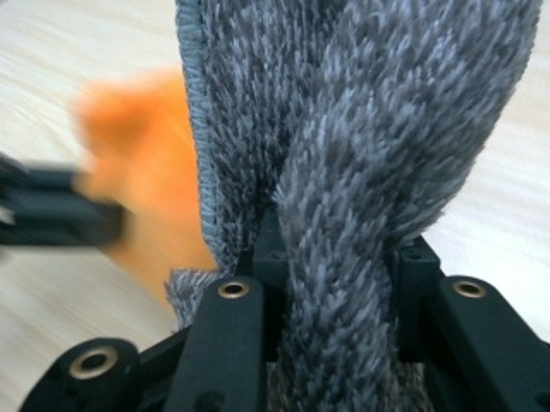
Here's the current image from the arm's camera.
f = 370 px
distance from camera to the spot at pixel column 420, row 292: 7 centimeters.
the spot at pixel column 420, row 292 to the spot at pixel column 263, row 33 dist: 6 centimeters.
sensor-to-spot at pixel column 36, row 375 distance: 22 centimeters.
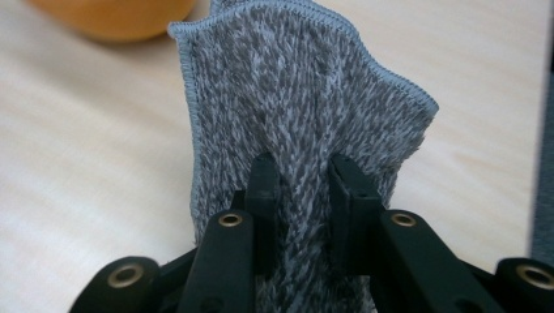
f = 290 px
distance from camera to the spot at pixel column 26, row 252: 16 centimeters.
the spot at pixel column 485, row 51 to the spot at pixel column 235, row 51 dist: 23 centimeters.
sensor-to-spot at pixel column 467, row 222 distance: 18 centimeters.
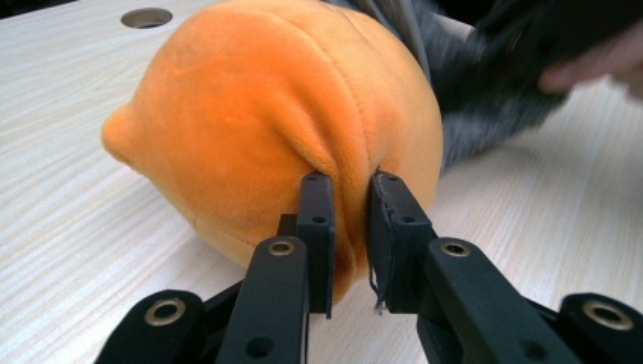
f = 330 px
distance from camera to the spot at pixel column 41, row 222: 18 centimeters.
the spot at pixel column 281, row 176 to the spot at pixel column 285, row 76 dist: 3 centimeters.
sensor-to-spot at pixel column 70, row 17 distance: 33 centimeters.
